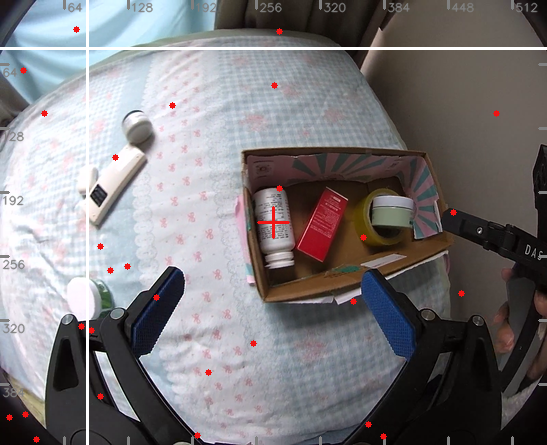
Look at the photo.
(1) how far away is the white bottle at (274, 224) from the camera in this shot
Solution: approximately 0.268 m
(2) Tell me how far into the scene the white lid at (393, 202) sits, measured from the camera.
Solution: approximately 0.267 m
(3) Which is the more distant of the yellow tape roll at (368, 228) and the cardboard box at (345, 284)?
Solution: the yellow tape roll
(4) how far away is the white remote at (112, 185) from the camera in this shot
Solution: approximately 0.285 m
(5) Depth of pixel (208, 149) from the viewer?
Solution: approximately 0.340 m
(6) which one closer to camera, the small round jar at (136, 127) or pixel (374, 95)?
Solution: the small round jar at (136, 127)
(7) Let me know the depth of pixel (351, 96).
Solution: approximately 0.430 m
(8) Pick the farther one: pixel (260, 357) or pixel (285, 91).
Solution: pixel (285, 91)
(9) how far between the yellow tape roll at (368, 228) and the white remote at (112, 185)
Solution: approximately 0.427 m
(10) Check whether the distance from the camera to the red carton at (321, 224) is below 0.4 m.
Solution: yes
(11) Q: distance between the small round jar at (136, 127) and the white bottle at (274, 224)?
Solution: approximately 0.293 m
